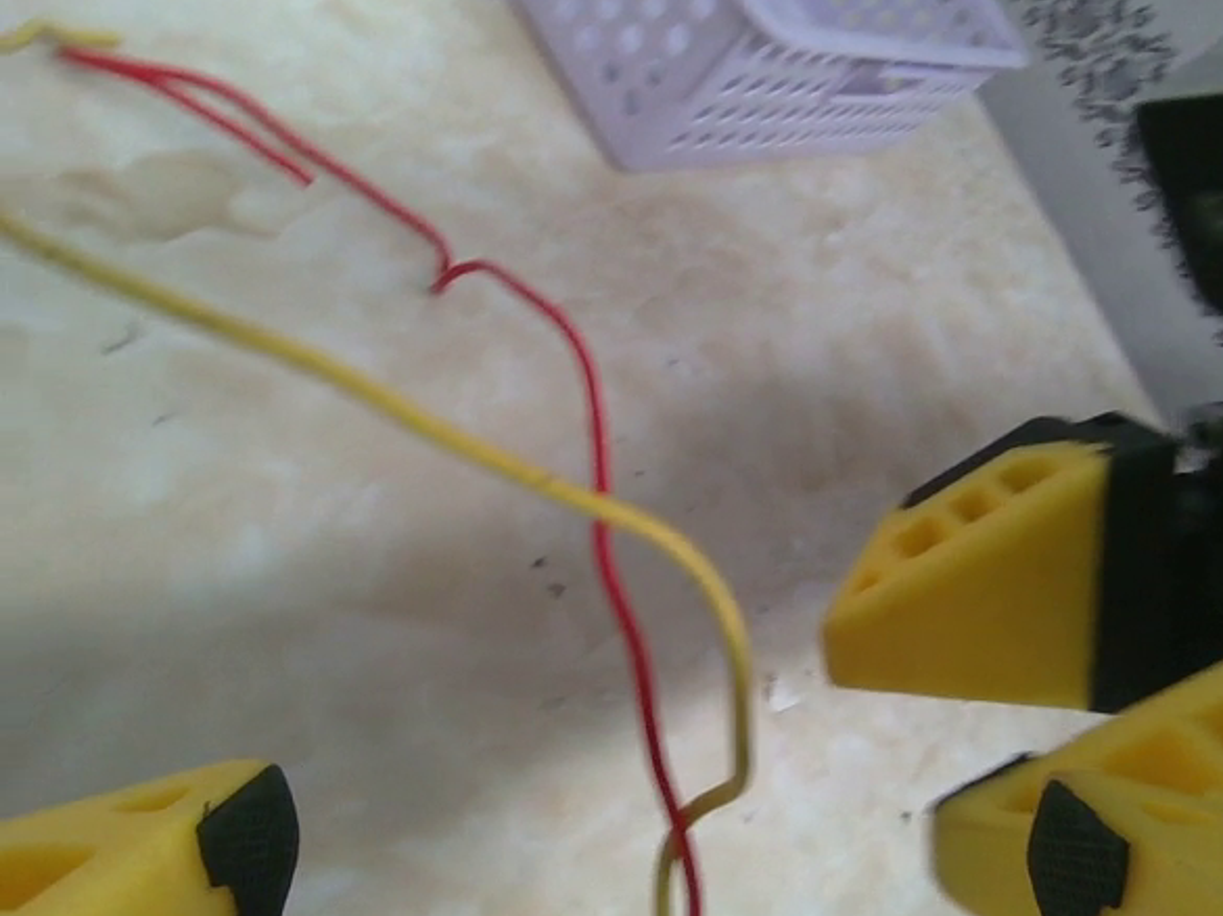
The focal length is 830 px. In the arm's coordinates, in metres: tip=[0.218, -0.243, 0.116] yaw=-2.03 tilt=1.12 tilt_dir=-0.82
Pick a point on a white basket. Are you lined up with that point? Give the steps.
White basket: at (680, 82)
Going straight down, the gripper lands at: (356, 888)
Gap right in the picture ≈ 0.041 m
Gap up in the picture ≈ 0.248 m
Picture right, in the arm's axes = (cos(yaw), sin(yaw)) = (cos(-2.03), sin(-2.03)) = (-0.443, -0.896)
Picture up, in the arm's axes = (-sin(yaw), cos(yaw)) = (0.896, -0.443)
Move = gap right × picture right + gap up × picture up = 0.041 × (-0.443, -0.896) + 0.248 × (0.896, -0.443) = (0.204, -0.147) m
Goal = tip + move = (0.218, -0.243) + (0.204, -0.147) = (0.422, -0.390) m
Length of the move = √(0.204² + (-0.147)²) = 0.251 m
Lined up (within 0.02 m)? 0.251 ≥ 0.02, so no
